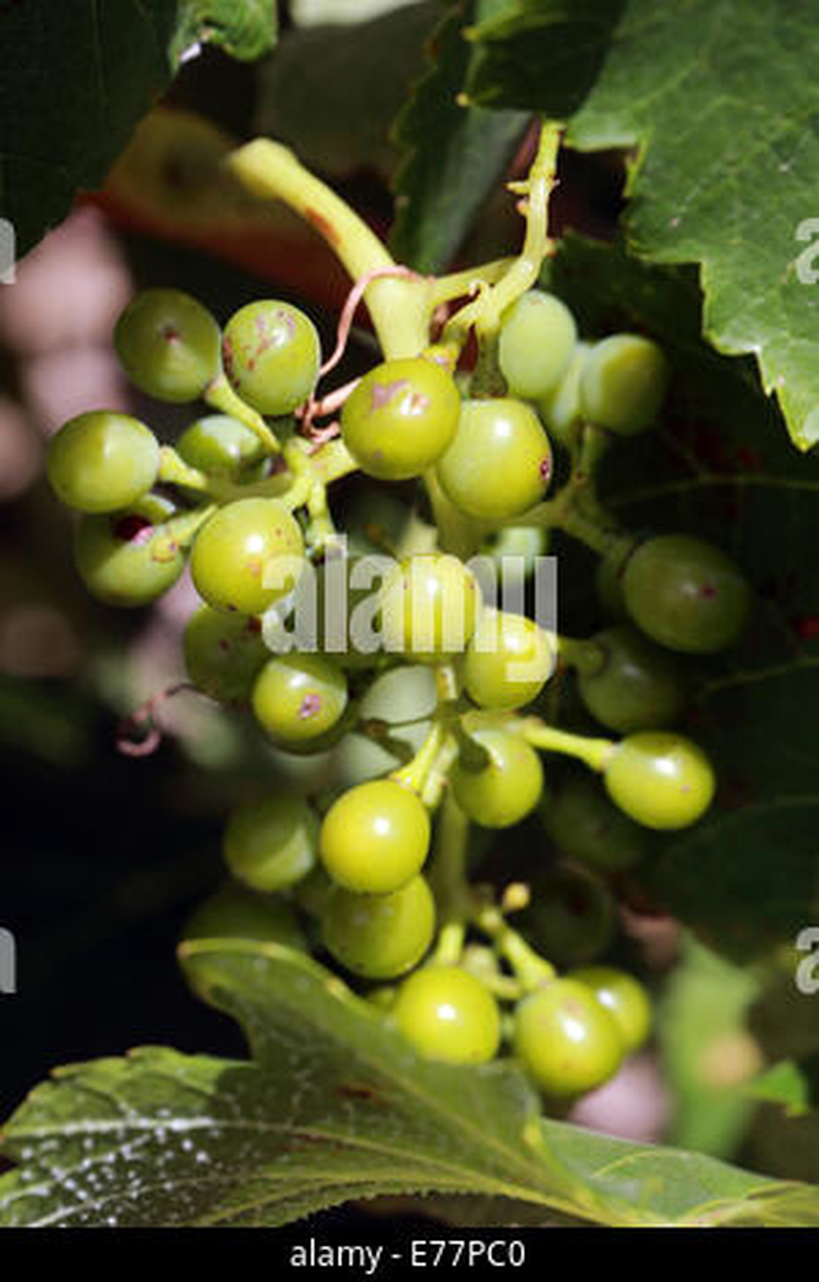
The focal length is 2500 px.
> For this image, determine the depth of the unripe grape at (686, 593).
Approximately 31.7 cm.
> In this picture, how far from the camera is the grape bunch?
Depth: 29.7 cm.
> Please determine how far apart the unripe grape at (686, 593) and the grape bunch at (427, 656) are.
I'd say 3.9 cm.
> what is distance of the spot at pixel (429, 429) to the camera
Roughly 29.0 cm.
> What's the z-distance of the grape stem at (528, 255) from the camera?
30.6 cm.
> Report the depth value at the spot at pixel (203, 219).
Maybe 41.6 cm.
